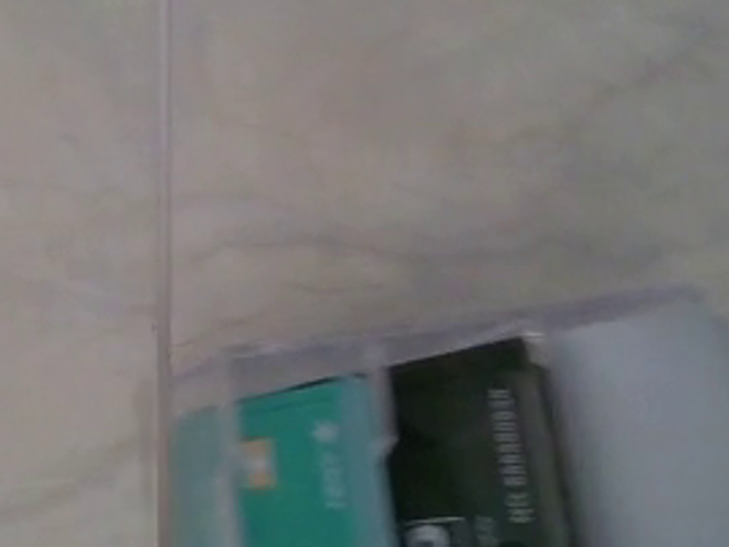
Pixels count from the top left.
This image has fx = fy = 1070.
Estimate the camera's range to point (x=180, y=131). Use inches. Leave out the unit. 11.4
Estimate the camera's range to point (x=375, y=47). Use inches. Leave out the unit. 12.1
Estimate the camera's range to point (x=673, y=144). Use inches. Leave out the unit. 12.4
Estimate the camera's range to point (x=397, y=77). Use inches. Leave out the unit. 12.1
Estimate the camera's range to point (x=201, y=90). Use inches. Leave out the unit. 11.6
